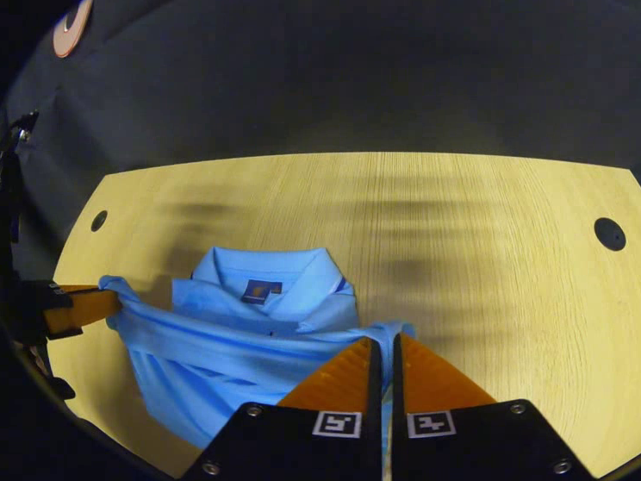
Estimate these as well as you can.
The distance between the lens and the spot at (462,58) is 181 mm.
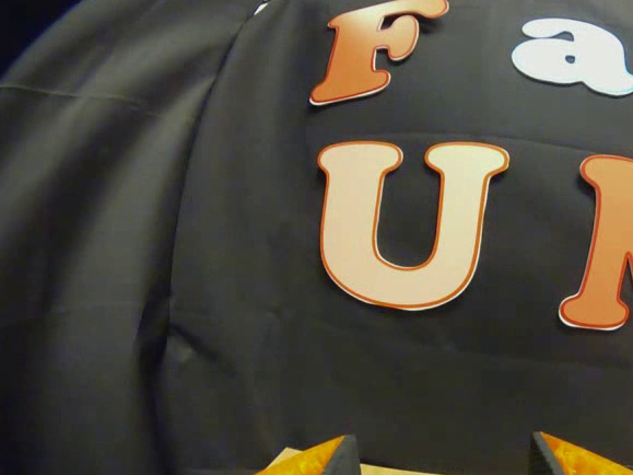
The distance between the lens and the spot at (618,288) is 366 mm.
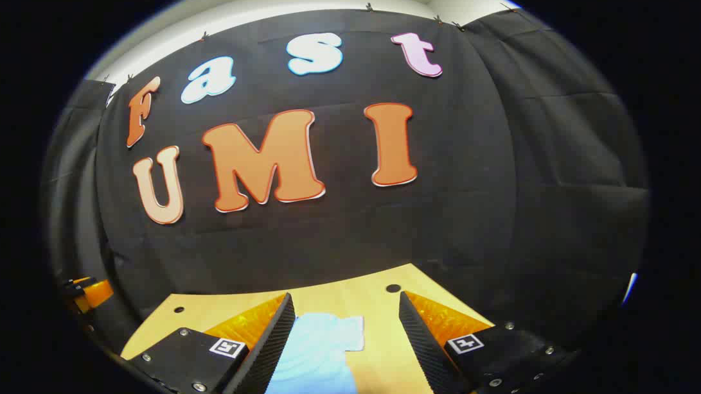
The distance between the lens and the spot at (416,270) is 701 mm.
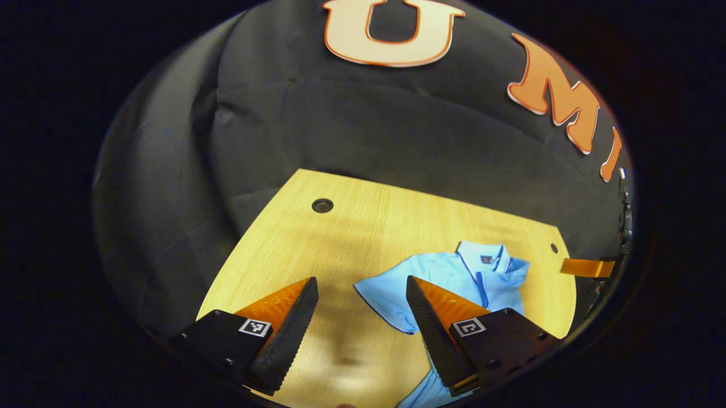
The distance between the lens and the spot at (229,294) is 242 mm.
